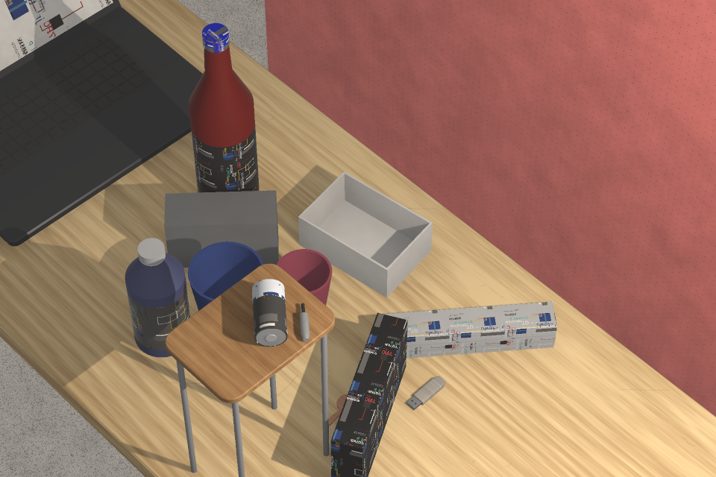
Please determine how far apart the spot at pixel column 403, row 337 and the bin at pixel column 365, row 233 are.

0.23 metres

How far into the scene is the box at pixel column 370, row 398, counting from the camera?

1.95 metres

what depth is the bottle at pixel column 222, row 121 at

2.07 metres

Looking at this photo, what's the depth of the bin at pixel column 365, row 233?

2.21 metres

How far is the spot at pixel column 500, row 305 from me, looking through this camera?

2.09 metres

